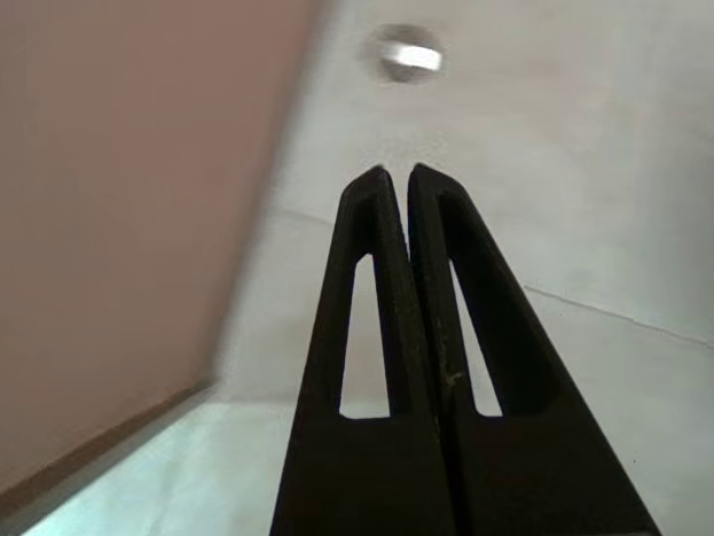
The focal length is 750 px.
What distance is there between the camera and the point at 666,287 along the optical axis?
27.73 inches

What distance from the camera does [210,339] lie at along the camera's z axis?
653 millimetres

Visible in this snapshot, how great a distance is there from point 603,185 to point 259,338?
1.181 ft

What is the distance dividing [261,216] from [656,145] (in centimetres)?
38.7

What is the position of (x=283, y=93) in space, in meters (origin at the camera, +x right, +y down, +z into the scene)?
(-0.066, -0.158, 0.667)

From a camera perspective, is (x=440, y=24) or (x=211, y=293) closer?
(x=211, y=293)

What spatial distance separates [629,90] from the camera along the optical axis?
2.359ft

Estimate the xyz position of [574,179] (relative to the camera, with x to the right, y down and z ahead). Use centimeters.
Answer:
(20.9, -8.5, 71.5)

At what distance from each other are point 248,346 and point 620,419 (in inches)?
13.95

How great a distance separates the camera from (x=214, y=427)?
71.5 centimetres

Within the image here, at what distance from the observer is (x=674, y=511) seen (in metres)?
0.700

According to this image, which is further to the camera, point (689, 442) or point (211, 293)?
point (689, 442)

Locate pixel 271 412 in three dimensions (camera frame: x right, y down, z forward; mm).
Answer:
(-82, 136, 717)

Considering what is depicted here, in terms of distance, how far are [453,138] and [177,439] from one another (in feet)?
1.280

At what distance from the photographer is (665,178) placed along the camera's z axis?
2.341ft

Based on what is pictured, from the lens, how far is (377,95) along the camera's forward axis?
2.393ft

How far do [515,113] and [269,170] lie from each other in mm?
244

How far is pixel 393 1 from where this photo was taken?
2.407 ft

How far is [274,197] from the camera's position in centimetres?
72.9

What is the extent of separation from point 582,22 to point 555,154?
136mm
